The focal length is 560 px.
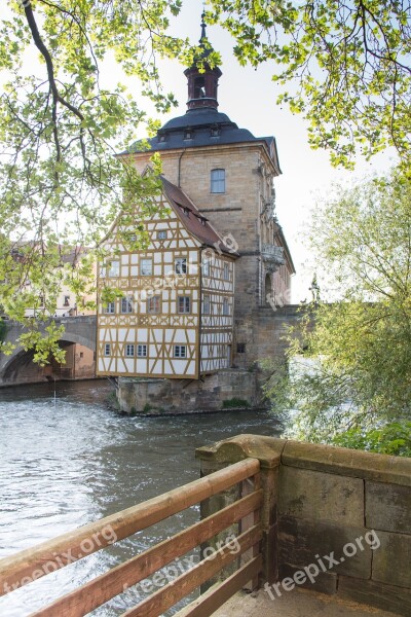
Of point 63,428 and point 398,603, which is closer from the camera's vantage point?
point 398,603

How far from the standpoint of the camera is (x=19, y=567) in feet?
5.31

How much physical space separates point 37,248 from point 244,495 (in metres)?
4.02

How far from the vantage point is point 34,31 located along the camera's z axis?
13.1 feet

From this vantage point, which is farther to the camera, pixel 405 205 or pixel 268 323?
pixel 268 323

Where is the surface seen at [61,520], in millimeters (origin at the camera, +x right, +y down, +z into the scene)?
(-2737, 4023, 10539)

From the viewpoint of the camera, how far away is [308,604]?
9.97 feet

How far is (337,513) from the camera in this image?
10.1 feet

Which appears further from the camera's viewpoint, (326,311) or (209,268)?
(209,268)

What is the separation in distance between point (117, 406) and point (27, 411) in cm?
385

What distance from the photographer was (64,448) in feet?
53.6

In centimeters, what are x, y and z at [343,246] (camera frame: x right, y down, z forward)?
(267, -120, 1072)

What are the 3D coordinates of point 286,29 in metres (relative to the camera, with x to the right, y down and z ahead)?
(0.65, -2.23, 4.45)

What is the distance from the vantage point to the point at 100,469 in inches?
559

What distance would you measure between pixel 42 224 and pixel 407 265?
689 cm

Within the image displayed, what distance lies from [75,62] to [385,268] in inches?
271

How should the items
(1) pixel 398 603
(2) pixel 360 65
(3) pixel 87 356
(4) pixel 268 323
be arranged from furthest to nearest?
(3) pixel 87 356 → (4) pixel 268 323 → (2) pixel 360 65 → (1) pixel 398 603

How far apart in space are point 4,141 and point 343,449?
4238 mm

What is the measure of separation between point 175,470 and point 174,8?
11245 mm

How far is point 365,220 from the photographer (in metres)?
10.5

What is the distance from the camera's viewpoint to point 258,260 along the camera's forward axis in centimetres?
2531

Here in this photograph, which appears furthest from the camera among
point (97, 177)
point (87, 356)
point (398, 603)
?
point (87, 356)

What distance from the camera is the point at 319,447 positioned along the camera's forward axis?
3.22 meters
